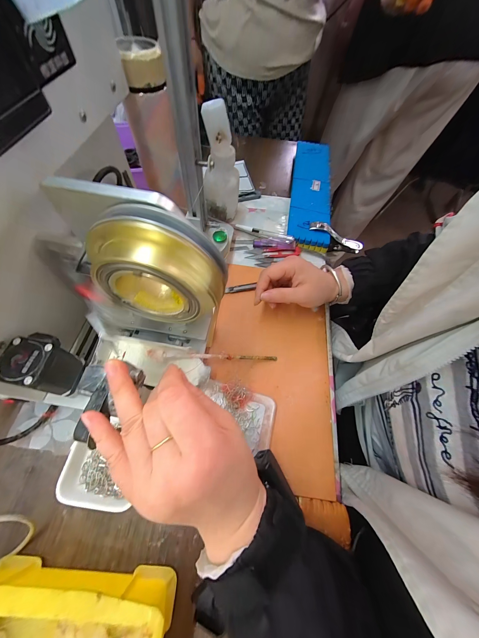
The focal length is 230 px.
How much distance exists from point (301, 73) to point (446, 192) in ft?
4.99

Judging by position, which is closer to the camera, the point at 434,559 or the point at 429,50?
the point at 434,559

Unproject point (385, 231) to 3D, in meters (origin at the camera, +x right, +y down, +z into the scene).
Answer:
(1.084, -0.653, 1.677)

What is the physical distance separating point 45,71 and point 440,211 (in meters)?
2.21

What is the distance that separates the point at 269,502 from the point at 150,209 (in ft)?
0.80

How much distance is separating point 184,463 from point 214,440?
2.1cm

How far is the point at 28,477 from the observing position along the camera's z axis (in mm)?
250

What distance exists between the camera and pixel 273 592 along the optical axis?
0.482 ft

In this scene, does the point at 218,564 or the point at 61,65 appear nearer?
the point at 218,564

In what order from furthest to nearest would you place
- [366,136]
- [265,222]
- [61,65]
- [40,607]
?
[366,136] > [265,222] > [61,65] > [40,607]

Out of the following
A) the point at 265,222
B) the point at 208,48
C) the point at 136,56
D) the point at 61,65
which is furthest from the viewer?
the point at 208,48

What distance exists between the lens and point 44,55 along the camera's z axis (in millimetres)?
168

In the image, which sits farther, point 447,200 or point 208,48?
point 447,200

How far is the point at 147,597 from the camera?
0.20 metres

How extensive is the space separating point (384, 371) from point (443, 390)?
0.175ft

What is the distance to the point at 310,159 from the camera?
1.758 ft

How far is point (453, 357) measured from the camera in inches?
7.71

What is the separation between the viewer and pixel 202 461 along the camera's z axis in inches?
5.22

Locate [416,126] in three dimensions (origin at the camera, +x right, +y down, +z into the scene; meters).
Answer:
(0.572, -0.621, 0.727)

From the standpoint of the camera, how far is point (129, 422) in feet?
0.49

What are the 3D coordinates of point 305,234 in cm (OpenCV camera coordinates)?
(12.4, -15.9, 42.4)

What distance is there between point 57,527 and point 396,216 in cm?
213.1

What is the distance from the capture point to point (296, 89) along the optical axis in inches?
26.44
